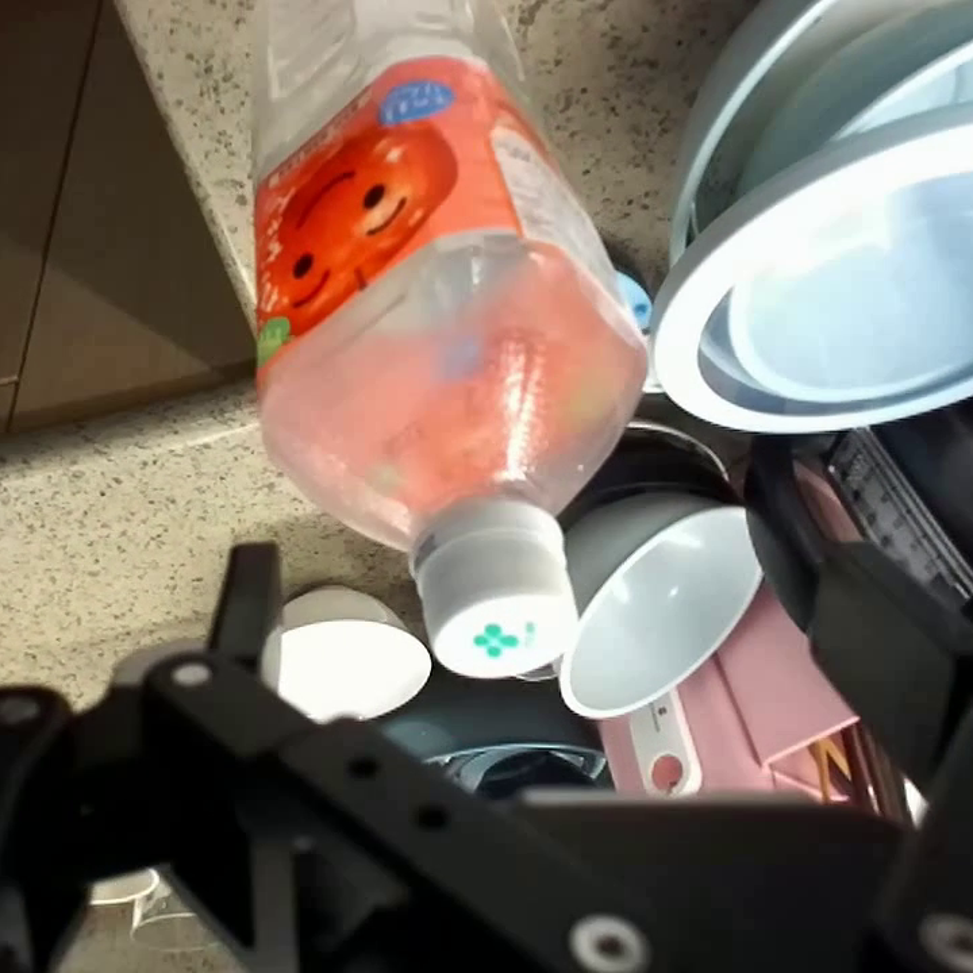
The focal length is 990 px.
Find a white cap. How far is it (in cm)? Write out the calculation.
Position in the image: (488, 552)
Edges: (476, 501), (511, 676)
Span in the image = sqrt((511 - 476)^2 + (676 - 501)^2) = 178 px
Actual span: about 3.7 cm
Depth = focal length * actual span / span in the image = 990 * 3.7 / 178 = 20.6 cm
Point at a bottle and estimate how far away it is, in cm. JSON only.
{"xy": [452, 353], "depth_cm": 21.0}
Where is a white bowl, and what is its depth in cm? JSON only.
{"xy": [631, 558], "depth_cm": 50.9}
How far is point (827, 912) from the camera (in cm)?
8.3
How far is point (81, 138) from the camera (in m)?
0.885
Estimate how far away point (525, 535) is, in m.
0.199
